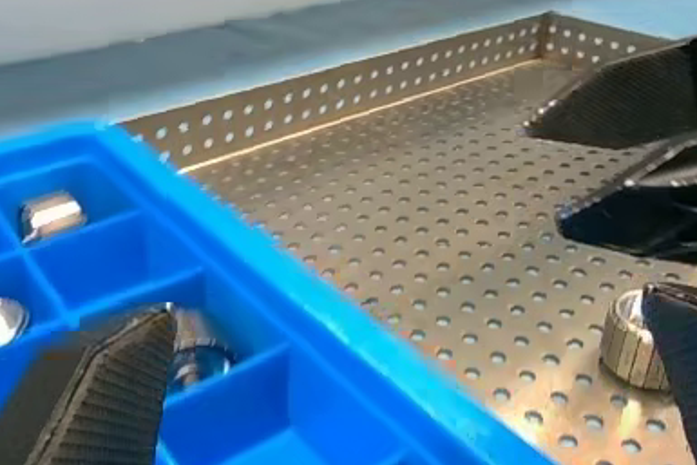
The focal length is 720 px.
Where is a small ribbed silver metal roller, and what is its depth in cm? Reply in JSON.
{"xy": [627, 351], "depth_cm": 27.7}
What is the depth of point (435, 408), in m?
0.178
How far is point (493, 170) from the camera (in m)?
0.444
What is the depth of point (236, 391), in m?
0.225
